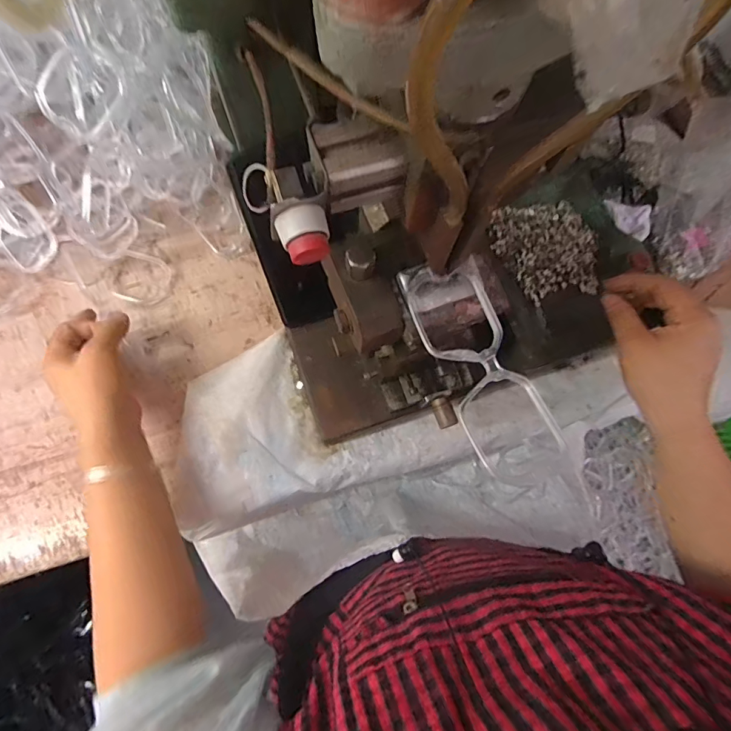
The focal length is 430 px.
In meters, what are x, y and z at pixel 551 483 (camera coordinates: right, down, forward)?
(0.252, 0.161, 0.580)

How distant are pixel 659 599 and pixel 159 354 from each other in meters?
0.518

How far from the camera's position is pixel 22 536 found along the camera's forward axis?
455 millimetres

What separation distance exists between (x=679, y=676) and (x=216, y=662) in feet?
0.976

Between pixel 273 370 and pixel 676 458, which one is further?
pixel 273 370

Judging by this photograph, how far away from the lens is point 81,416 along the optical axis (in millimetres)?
370

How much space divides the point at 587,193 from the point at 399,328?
361 mm

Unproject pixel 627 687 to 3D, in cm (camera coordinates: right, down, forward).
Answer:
(13.7, 16.8, 22.3)

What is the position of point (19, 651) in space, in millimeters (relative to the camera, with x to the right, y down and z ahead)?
(-893, 740, 1103)

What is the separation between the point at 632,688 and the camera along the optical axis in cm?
22.2

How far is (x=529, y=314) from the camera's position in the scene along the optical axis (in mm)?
443

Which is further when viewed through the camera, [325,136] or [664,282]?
[664,282]

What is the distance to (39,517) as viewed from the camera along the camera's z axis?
45.8 cm

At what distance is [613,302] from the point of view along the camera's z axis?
1.270ft

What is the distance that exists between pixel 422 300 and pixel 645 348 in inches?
8.52

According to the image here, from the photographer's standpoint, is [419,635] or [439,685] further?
[419,635]

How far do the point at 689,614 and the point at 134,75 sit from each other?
1.942 feet

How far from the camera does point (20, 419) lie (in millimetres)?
487

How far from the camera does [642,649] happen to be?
0.249 m

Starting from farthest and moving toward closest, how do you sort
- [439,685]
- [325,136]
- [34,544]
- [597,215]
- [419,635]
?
[597,215] → [34,544] → [419,635] → [439,685] → [325,136]

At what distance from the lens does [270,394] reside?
475 millimetres

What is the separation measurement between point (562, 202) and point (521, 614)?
17.59 inches

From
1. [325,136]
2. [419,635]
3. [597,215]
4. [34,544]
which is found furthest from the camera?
[597,215]
